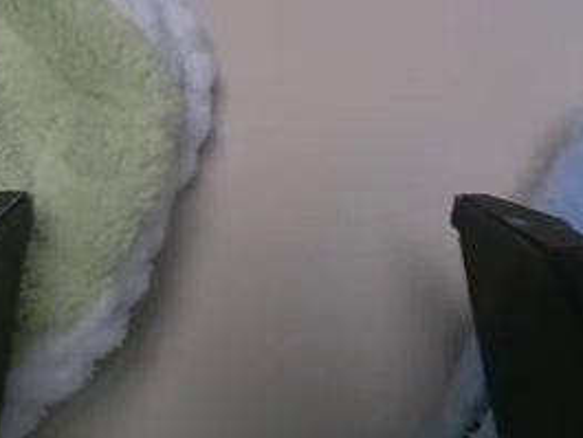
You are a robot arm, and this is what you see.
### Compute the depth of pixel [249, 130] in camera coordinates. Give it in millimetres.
167

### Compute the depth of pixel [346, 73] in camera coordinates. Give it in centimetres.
17.9

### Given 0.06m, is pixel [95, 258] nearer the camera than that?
no

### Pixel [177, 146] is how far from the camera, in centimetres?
13.9

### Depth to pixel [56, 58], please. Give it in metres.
0.137

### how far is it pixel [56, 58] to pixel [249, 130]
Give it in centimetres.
4.3

